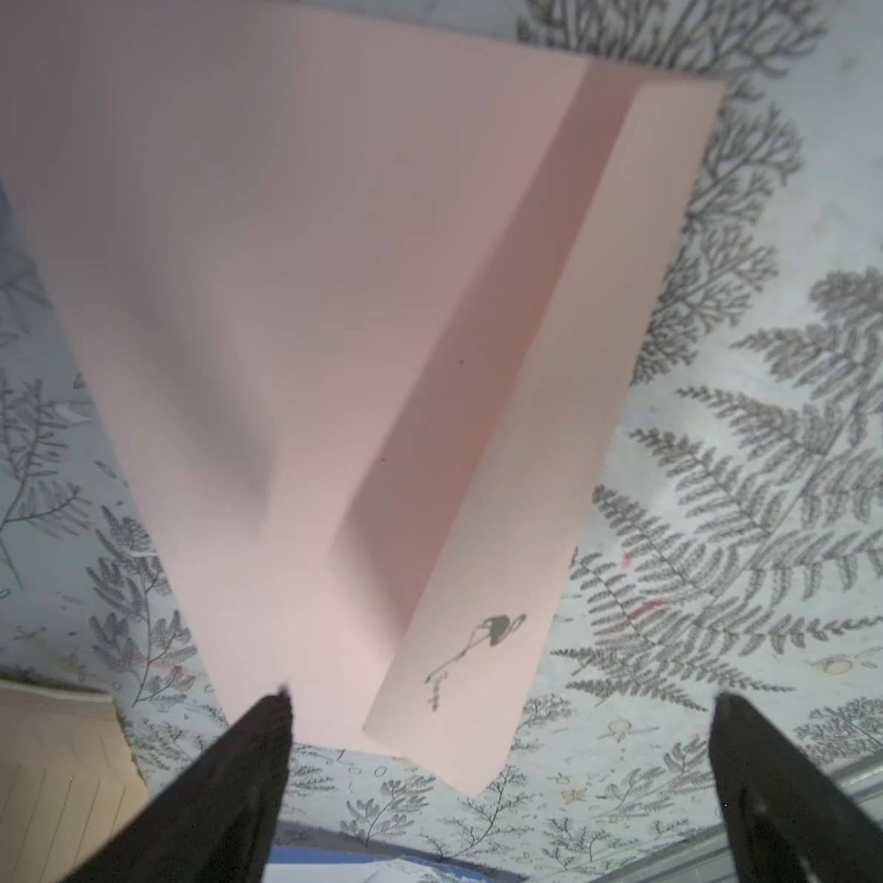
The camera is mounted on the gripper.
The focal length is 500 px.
How far should the end effector advance along its axis to be level with the pink envelope in centimeters?

2.6

Is the pink envelope positioned to the left or right of the gripper in this frame?

left

